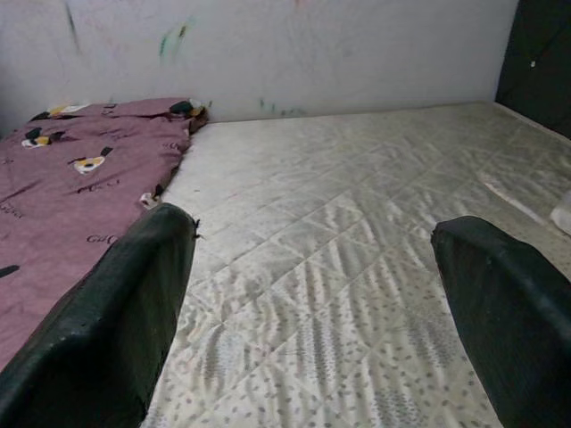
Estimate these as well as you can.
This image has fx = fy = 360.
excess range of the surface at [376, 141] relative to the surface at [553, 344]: 1.025m
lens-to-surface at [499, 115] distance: 1.188m
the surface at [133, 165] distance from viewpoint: 0.965m
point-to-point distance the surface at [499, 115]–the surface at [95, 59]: 1.339m
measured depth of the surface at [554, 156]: 0.931m
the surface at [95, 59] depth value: 1.211m
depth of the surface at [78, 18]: 1.150m
